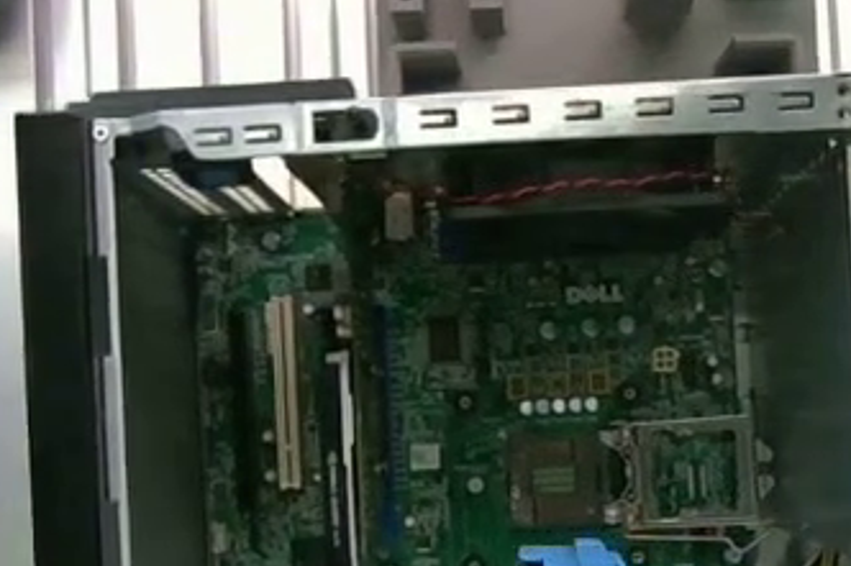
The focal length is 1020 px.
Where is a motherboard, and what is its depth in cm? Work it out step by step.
Location: (424, 403)
Edges: (206, 476), (759, 453)
Apparent span = sqrt((759 - 206)^2 + (476 - 453)^2) = 553 px
Actual span: about 24.6 cm
Distance from the camera = focal length * actual span / apparent span = 1020 * 24.6 / 553 = 45.4 cm
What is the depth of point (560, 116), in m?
0.309
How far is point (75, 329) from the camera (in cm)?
30.5
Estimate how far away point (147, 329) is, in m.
0.379
